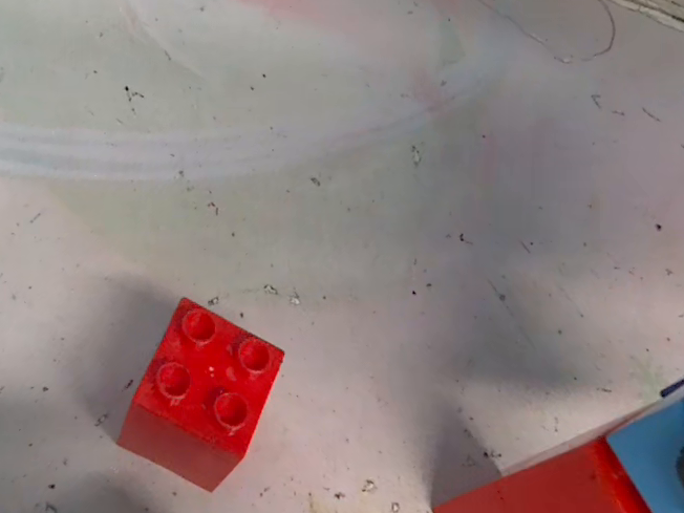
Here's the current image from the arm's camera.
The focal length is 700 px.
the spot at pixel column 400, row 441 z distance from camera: 235 mm
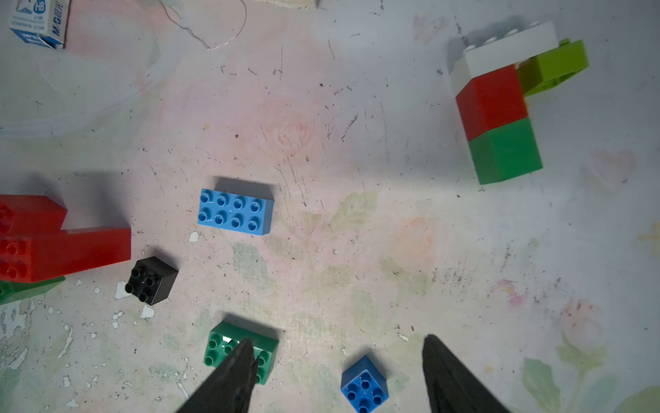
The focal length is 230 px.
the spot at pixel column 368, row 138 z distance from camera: 221 mm
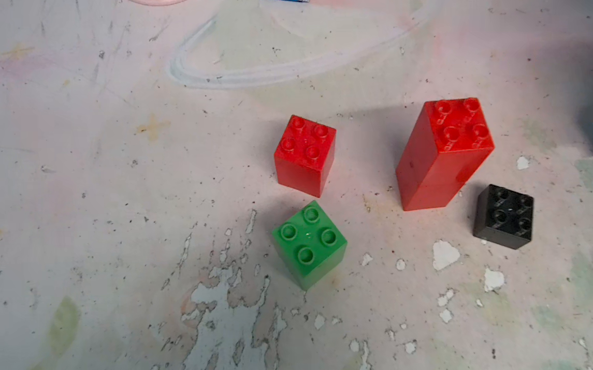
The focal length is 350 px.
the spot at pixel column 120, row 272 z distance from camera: 241 mm
